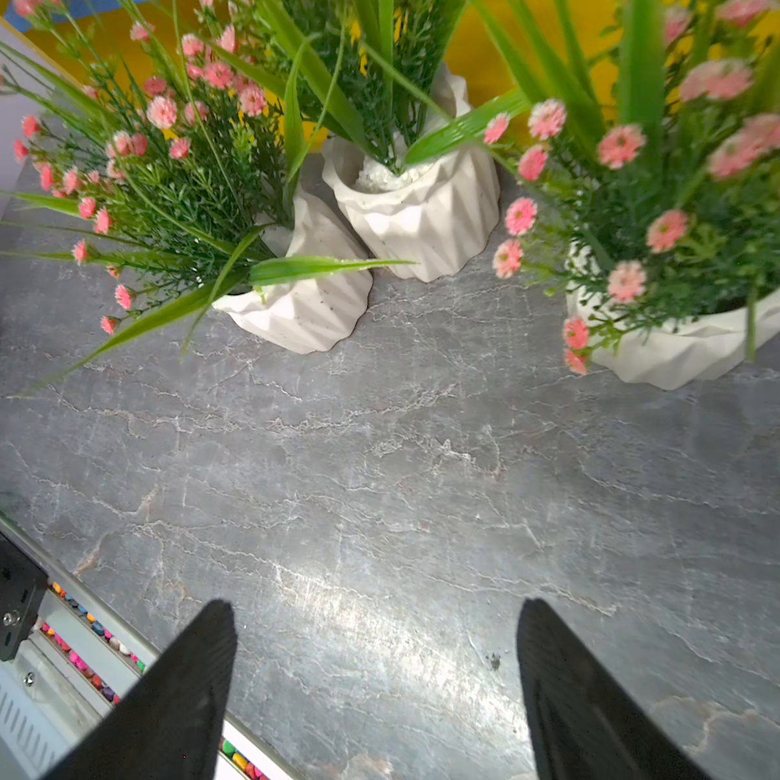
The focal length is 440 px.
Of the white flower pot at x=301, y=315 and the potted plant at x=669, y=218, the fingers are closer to the potted plant.
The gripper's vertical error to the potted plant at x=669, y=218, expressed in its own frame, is 7.2 cm up.
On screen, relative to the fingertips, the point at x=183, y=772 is lower.
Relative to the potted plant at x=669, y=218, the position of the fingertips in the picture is lower.
